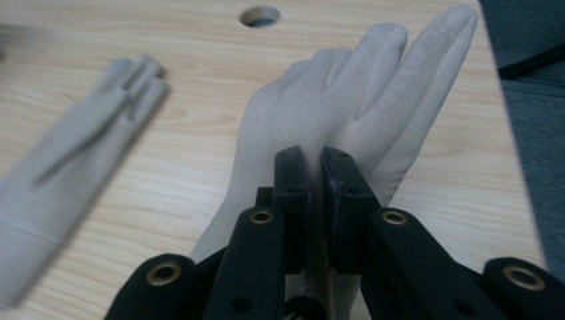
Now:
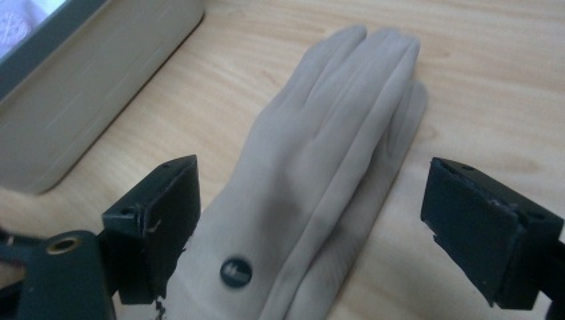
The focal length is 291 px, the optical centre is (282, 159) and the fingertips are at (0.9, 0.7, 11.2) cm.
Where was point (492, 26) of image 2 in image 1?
[220, 49]
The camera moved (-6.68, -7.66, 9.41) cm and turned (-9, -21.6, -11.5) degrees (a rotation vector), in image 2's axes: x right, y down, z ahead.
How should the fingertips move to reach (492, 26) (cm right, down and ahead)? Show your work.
Match in image 1: (220, 49)
Lens distortion: small
With the camera's turn undone = (220, 49) rotated by (9, 21.6, 11.5) degrees = (360, -8)
Parallax in x = 360 − 492 = -132 px
Pixels from centre = 360 − 282 = 78 px
Depth = (focal length × move right − pixels from centre × move ahead) ÷ parallax = (291 × (-6.68) − 78 × 9.41) ÷ (-132) = (-1943.88 − 733.98) ÷ (-132) = -2677.86 ÷ (-132) = 20.3 cm
Right of the camera ≈ 14.9 cm
Down from the camera ≈ -9.4 cm
From the fingertips = (right, down, depth) − fingertips = (14.9, -9.4, 20.3) − (0.9, 0.7, 11.2) = (14.0, -10.1, 9.1) cm
Between the fingers? no
